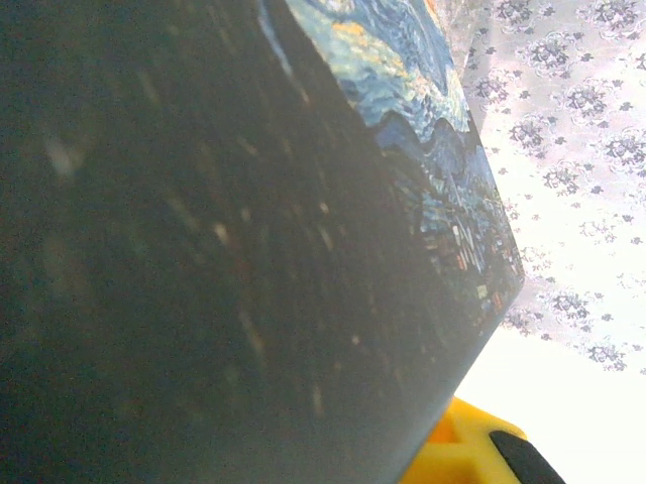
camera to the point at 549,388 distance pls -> Around 24.0 inches.
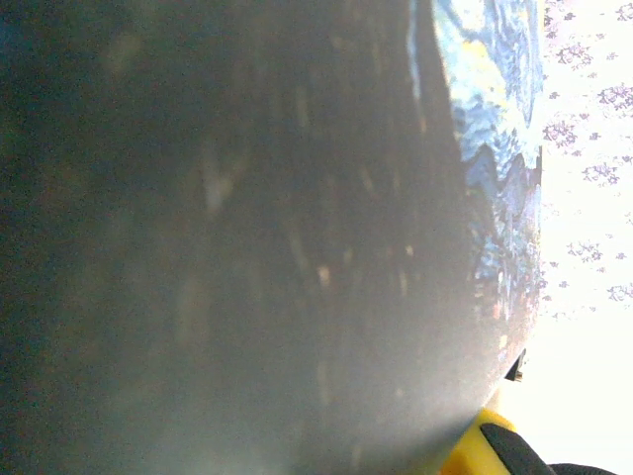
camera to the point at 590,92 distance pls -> Around 22.8 inches.
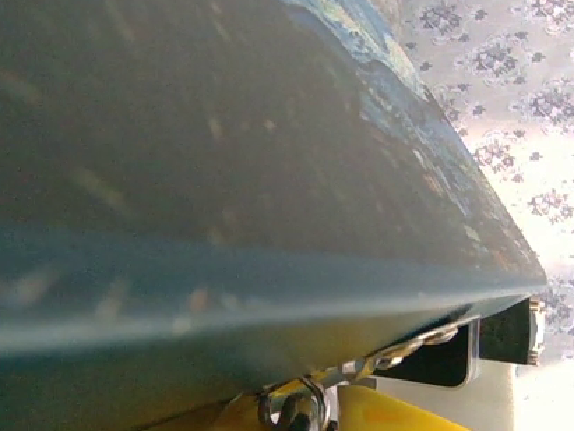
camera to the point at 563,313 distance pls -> Around 24.6 inches.
